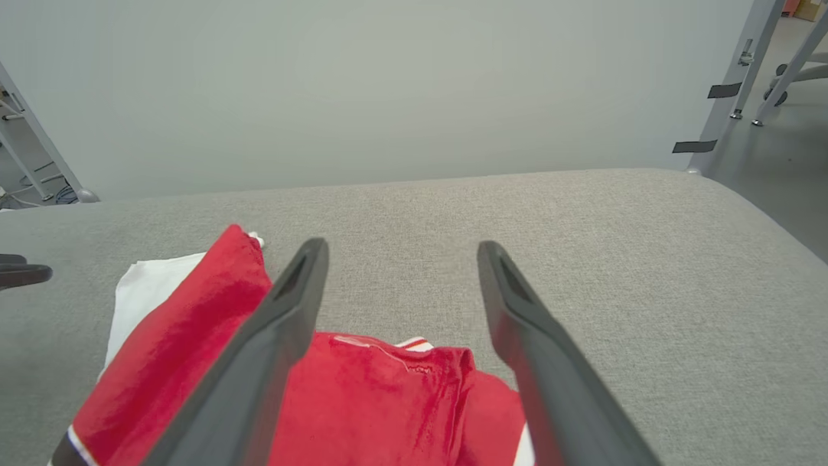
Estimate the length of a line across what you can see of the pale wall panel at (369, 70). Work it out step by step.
Real size ~ 118.2 cm
Edge pixels: (7, 70), (726, 70)
Size in pixels = 726 - 7 = 719 px
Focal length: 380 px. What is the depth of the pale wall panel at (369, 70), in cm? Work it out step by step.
Distance from the camera = focal length * real size / size in pixels = 380 * 118.2 / 719 = 62.5 cm
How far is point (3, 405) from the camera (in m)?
0.252
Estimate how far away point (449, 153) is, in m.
0.656
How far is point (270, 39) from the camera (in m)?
0.563
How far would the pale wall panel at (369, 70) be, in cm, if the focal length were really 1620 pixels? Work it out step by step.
Distance from the camera = focal length * real size / size in pixels = 1620 * 118.2 / 719 = 266.3 cm
